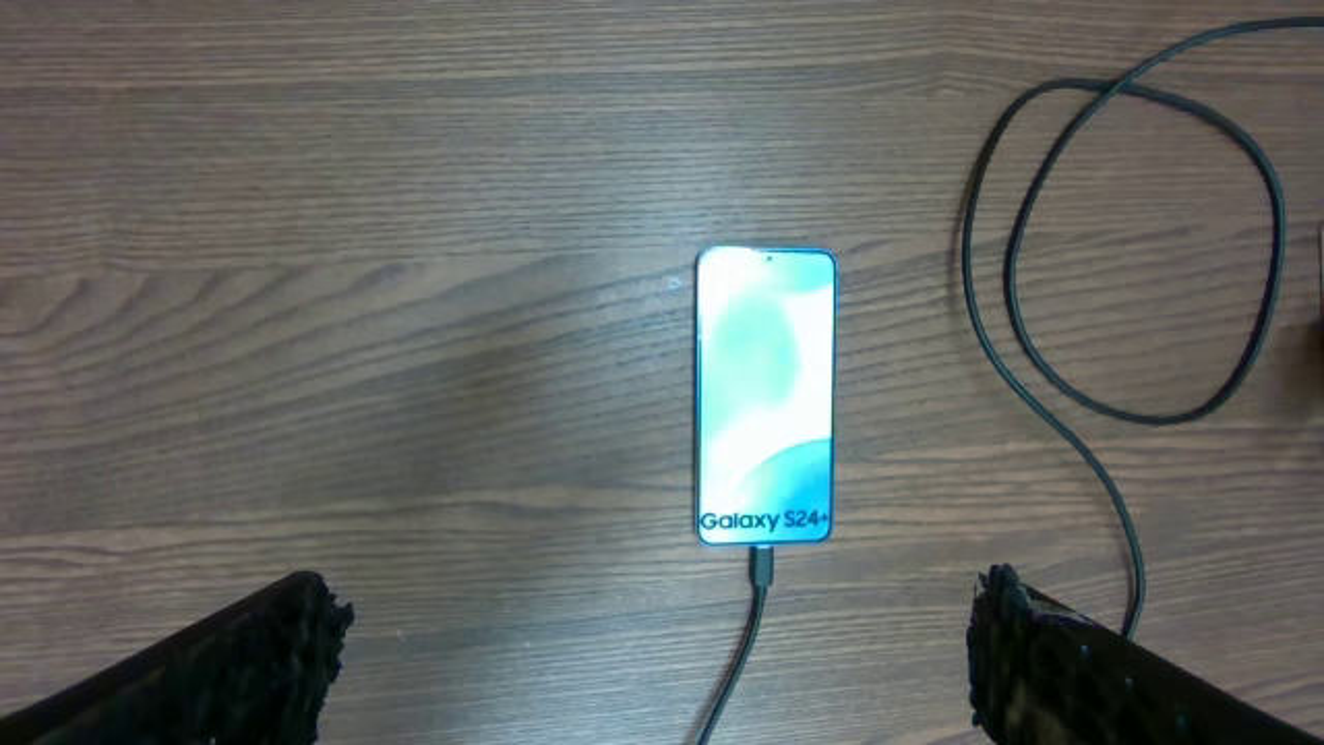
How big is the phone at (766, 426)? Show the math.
True span ≈ 15.7 cm
Edge pixels: (766, 249), (766, 543)
Span in the image = 543 − 249 = 294 px
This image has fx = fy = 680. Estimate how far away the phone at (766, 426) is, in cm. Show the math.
Depth = focal length × true span ÷ span in the image = 680 × 15.7 ÷ 294 = 36.3 cm
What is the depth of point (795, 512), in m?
0.363
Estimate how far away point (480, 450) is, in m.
0.349
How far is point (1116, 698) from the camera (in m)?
0.069
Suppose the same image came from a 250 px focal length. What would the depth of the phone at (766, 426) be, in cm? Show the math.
Depth = focal length × true span ÷ span in the image = 250 × 15.7 ÷ 294 = 13.4 cm
